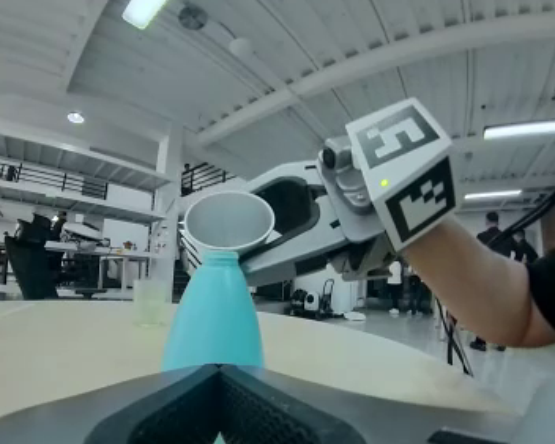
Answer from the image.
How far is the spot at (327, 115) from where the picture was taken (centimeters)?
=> ~312 cm
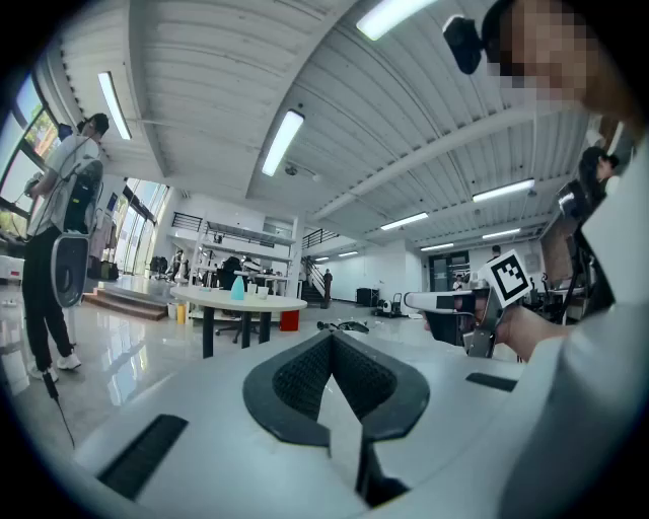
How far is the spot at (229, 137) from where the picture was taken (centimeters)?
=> ~176 cm
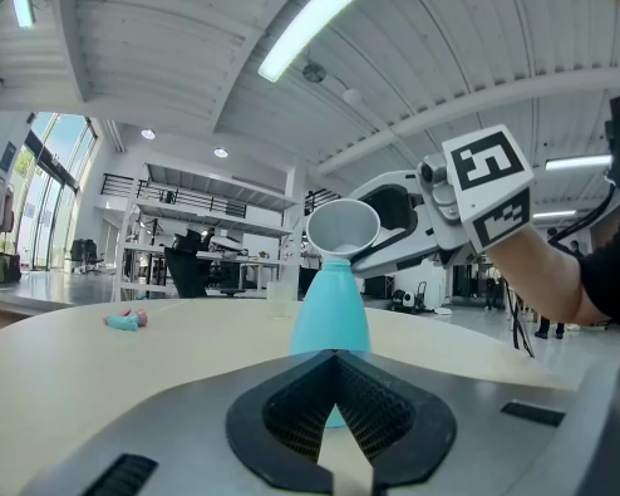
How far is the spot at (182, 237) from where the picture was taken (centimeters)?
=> ~152 cm
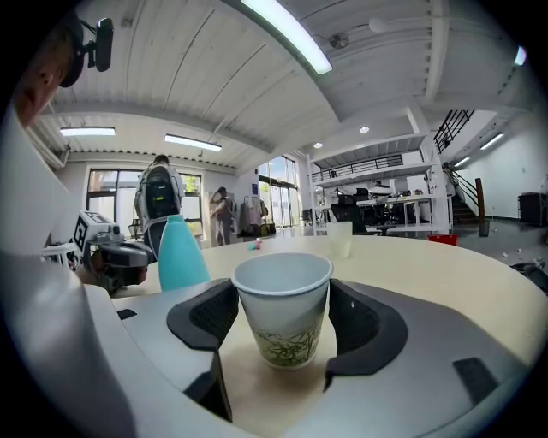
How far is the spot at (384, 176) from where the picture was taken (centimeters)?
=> ~173 cm
